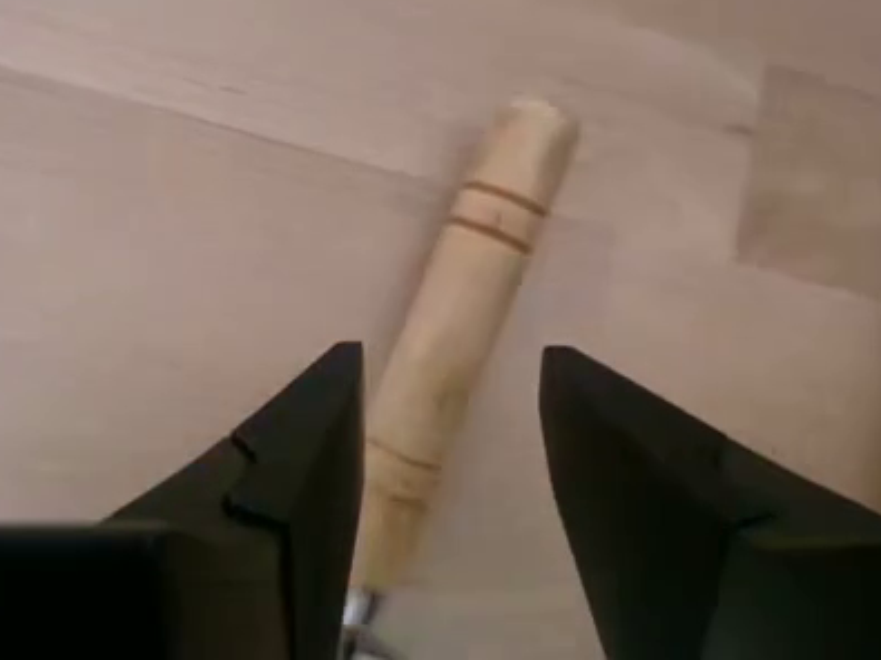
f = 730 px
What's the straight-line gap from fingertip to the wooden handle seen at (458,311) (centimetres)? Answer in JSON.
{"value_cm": 2.3}
